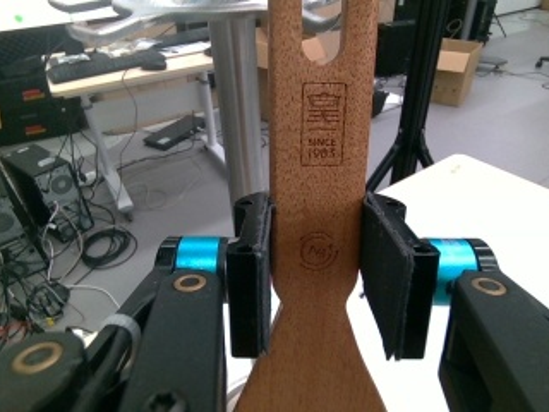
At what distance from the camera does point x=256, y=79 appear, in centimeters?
about 17.4 cm
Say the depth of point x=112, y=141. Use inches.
about 93.0 in
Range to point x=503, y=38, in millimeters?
about 4172 mm
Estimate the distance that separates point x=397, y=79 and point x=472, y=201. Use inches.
about 107.5 in
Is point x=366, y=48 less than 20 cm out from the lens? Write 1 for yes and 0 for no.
1
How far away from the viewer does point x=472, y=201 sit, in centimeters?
about 67.9 cm
